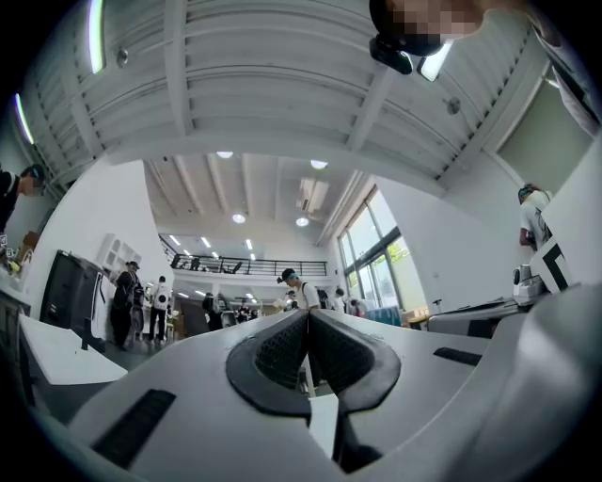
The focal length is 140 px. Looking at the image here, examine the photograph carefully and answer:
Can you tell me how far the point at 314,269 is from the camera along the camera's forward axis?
21.144ft

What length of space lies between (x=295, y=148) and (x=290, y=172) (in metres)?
3.866

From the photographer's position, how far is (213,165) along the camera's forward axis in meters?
4.180

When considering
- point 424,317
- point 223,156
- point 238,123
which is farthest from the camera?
point 223,156

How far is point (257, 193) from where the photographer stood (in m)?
5.544

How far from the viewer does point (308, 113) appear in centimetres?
113.7

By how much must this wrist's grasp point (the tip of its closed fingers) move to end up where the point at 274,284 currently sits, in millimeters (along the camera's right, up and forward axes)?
(-1213, -1763, 5436)

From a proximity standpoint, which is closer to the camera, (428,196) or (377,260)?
(428,196)

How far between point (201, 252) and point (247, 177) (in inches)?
168.91

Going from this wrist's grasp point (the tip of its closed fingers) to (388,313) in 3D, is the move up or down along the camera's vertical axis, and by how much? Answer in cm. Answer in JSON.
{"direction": "down", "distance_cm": 115.2}

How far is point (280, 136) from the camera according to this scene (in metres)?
1.181

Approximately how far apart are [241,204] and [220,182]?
1378 millimetres

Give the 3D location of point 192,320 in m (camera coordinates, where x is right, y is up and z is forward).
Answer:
(-1.162, -0.841, 1.139)

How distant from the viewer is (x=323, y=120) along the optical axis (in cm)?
120.5

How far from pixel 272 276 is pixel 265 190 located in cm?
351.2

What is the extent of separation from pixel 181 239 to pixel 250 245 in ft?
11.118

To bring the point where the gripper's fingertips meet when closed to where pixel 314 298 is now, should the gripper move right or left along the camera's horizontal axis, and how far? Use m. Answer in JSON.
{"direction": "right", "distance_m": 0.121}

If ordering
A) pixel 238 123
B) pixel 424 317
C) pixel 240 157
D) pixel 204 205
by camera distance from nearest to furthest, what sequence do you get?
pixel 238 123, pixel 424 317, pixel 240 157, pixel 204 205

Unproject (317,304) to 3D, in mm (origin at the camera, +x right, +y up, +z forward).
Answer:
(162, -778, 1620)

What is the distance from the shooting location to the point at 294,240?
673.1 centimetres

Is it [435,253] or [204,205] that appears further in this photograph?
[204,205]

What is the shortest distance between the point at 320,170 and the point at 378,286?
4.195 meters

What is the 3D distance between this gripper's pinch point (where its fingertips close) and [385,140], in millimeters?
2005

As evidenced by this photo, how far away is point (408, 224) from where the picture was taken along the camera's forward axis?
2.535 m

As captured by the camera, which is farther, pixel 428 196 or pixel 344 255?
pixel 344 255

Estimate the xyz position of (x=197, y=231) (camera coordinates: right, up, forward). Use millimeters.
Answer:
(-4812, 402, 5521)

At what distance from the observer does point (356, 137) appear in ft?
4.110
